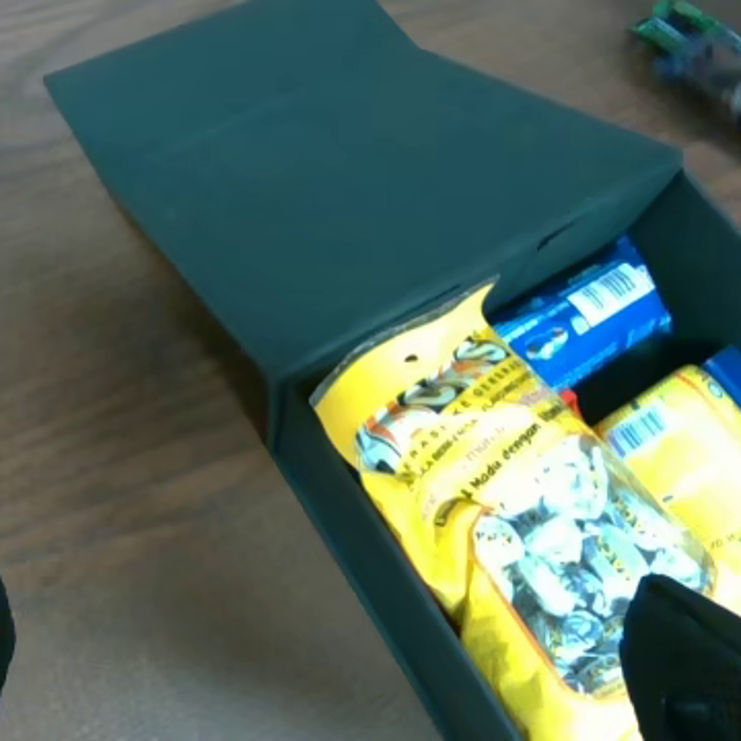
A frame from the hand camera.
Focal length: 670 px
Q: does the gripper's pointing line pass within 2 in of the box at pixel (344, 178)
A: Yes.
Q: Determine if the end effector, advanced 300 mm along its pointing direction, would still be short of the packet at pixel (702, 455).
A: No.
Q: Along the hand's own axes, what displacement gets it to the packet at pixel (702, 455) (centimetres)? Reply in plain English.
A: Measured from the fingertips in the gripper's own frame, the packet at pixel (702, 455) lies 15.2 cm right, 7.0 cm down and 14.7 cm forward.
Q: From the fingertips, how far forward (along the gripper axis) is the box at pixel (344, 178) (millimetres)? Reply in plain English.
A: Moving straight along its axis, the tool tip reaches the level of the box at pixel (344, 178) after 235 mm.
